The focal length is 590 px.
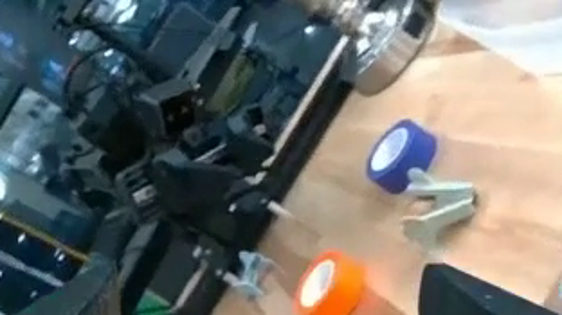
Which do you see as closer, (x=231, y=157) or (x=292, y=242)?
(x=231, y=157)

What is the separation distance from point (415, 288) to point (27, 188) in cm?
355.8

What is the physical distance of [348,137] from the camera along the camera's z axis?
0.691 metres

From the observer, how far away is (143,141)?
636mm

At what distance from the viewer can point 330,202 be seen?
62.6cm

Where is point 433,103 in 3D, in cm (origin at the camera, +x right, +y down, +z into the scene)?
(13.9, -4.9, 55.8)

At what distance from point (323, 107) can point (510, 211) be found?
0.430 m

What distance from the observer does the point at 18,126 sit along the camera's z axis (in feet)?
11.579

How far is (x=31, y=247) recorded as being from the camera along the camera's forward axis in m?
3.534

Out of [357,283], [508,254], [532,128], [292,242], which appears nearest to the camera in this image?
[508,254]

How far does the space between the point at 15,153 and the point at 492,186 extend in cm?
360.2

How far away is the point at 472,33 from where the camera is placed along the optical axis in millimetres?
422

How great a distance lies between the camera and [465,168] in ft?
1.476

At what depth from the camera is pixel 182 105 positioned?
1.989 ft

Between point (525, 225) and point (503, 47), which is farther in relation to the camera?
point (503, 47)

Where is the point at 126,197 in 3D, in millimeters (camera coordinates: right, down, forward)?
(-147, 38, 542)

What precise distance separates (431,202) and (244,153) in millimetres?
207

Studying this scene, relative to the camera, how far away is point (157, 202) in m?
0.566

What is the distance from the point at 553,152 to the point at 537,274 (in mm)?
88

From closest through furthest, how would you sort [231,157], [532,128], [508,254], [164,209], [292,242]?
1. [508,254]
2. [532,128]
3. [164,209]
4. [231,157]
5. [292,242]

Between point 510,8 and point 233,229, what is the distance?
0.440m

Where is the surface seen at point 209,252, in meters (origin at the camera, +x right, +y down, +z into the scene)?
(-0.104, 0.139, 0.832)

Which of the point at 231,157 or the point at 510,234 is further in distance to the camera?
the point at 231,157
